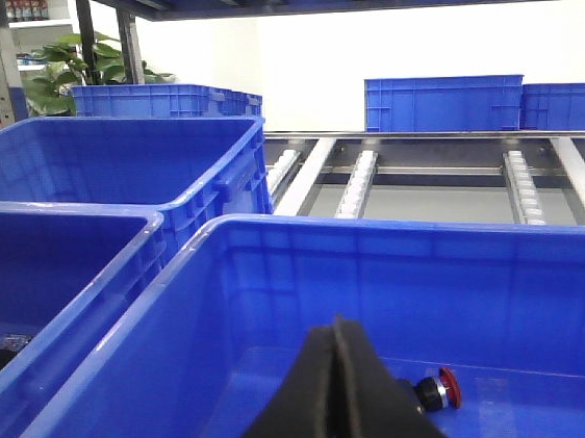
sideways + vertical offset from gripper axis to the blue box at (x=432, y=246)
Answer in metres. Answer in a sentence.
The in-plane displacement from the gripper axis to the blue box at (x=432, y=246) amounts to 0.091 meters to the right and 0.103 meters down.
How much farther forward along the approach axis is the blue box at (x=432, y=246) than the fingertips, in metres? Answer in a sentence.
The blue box at (x=432, y=246) lies ahead of the gripper tips, along the gripper axis, by 0.306 meters.
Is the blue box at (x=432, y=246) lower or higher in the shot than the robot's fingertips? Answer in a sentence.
The blue box at (x=432, y=246) is higher in the shot.
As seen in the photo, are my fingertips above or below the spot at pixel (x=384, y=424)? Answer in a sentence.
In the photo, the fingertips are above the spot at pixel (x=384, y=424).
